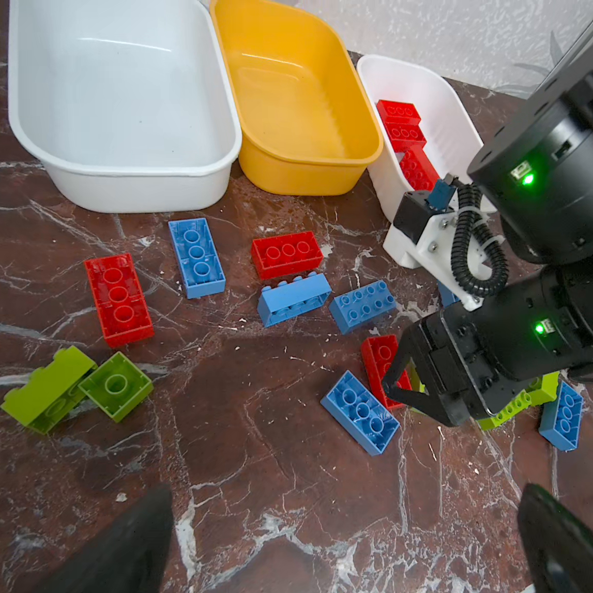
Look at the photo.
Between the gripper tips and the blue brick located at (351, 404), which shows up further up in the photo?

the blue brick located at (351, 404)

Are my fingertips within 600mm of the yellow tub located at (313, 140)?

yes

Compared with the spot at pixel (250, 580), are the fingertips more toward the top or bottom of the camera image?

top

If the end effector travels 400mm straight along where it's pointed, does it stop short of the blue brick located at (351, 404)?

no

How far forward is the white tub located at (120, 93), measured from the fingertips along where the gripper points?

361mm

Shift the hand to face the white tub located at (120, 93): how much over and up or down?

left by 229mm and up by 112mm

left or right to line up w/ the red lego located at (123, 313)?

left

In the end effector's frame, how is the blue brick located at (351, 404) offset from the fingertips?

right by 9mm, down by 113mm and forward by 170mm

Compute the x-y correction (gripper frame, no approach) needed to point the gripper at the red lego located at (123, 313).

left by 167mm and down by 36mm

